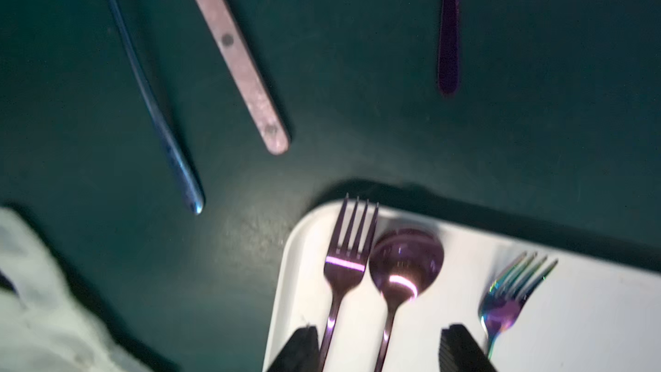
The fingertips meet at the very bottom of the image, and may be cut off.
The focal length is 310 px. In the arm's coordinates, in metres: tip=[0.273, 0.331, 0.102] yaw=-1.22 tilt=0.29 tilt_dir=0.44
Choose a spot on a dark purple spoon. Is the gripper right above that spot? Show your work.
Dark purple spoon: at (408, 253)
Where the gripper would land: (386, 251)
Offset right in the image: about 0.013 m
Offset up in the image: about 0.000 m
Image right, in the arm's axes = (cos(yaw), sin(yaw)) = (cos(-1.22), sin(-1.22)) = (0.344, -0.939)
Image up, in the arm's axes = (-sin(yaw), cos(yaw)) = (0.939, 0.344)
Move = offset right * image right + offset up * image up = 0.013 * (0.344, -0.939) + 0.000 * (0.939, 0.344) = (0.004, -0.012) m
Target = tip + move = (0.273, 0.331) + (0.004, -0.012) = (0.277, 0.319) m
Distance to move = sqrt(0.004^2 + (-0.012)^2) = 0.013 m
Lined up (within 0.02 m)? 0.013 < 0.02, so yes
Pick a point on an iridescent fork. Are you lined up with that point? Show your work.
Iridescent fork: at (347, 261)
Where the gripper would land: (386, 251)
Offset right in the image: about -0.022 m
Offset up in the image: about -0.010 m
Image right, in the arm's axes = (cos(yaw), sin(yaw)) = (cos(-1.22), sin(-1.22)) = (0.344, -0.939)
Image up, in the arm's axes = (-sin(yaw), cos(yaw)) = (0.939, 0.344)
Move = offset right * image right + offset up * image up = -0.022 * (0.344, -0.939) + (-0.010) * (0.939, 0.344) = (-0.017, 0.017) m
Target = tip + move = (0.273, 0.331) + (-0.017, 0.017) = (0.256, 0.348) m
Distance to move = sqrt((-0.017)^2 + 0.017^2) = 0.024 m
Lined up (within 0.02 m)? 0.024 >= 0.02, so no
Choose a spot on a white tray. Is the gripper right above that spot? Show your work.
White tray: at (655, 368)
Where the gripper would land: (386, 251)
Offset right in the image: about 0.170 m
Offset up in the image: about -0.078 m
Image right, in the arm's axes = (cos(yaw), sin(yaw)) = (cos(-1.22), sin(-1.22)) = (0.344, -0.939)
Image up, in the arm's axes = (-sin(yaw), cos(yaw)) = (0.939, 0.344)
Move = offset right * image right + offset up * image up = 0.170 * (0.344, -0.939) + (-0.078) * (0.939, 0.344) = (-0.015, -0.186) m
Target = tip + move = (0.273, 0.331) + (-0.015, -0.186) = (0.258, 0.145) m
Distance to move = sqrt((-0.015)^2 + (-0.186)^2) = 0.187 m
Lined up (within 0.02 m)? 0.187 >= 0.02, so no
